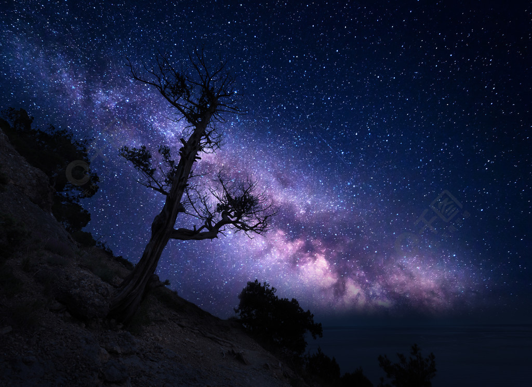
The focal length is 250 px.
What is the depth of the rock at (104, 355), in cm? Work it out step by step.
Opposite edges: (102, 347), (102, 362)
Physical size ≈ 32.1 cm
Size in the image = 362 − 347 = 15 px
Distance from the camera = focal length × physical size / size in the image = 250 × 32.1 / 15 = 535.0 cm
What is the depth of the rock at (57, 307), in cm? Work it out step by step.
Opposite edges: (49, 307), (65, 307)
Physical size ≈ 38.8 cm
Size in the image = 65 − 49 = 16 px
Distance from the camera = focal length × physical size / size in the image = 250 × 38.8 / 16 = 606.2 cm
